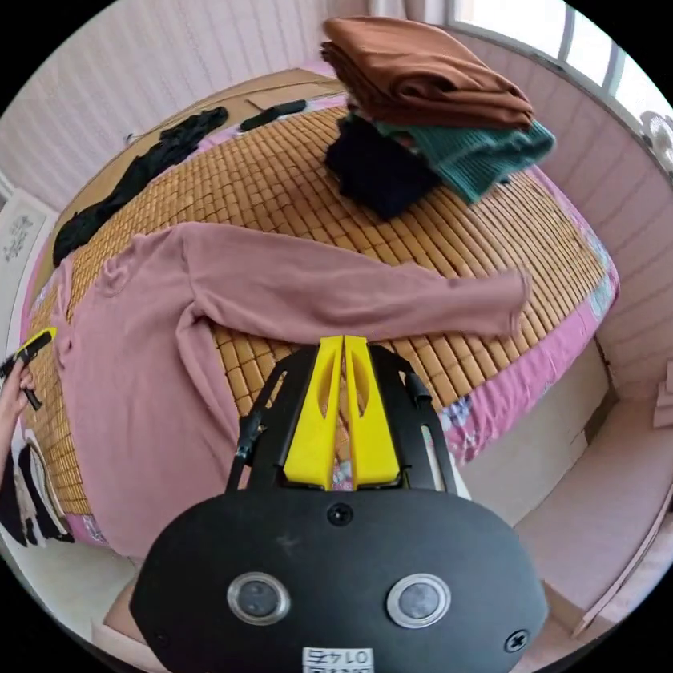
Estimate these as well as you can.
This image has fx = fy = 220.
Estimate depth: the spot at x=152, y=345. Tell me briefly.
The z-distance from the camera to the spot at x=152, y=345 is 12.8 inches.
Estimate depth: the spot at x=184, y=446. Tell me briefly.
The z-distance from the camera to the spot at x=184, y=446 is 10.9 inches.
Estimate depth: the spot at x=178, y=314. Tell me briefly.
The z-distance from the camera to the spot at x=178, y=314 is 12.9 inches.
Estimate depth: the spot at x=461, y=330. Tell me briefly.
The z-distance from the camera to the spot at x=461, y=330 is 11.5 inches.
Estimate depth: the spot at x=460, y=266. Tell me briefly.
The z-distance from the camera to the spot at x=460, y=266 is 12.6 inches.
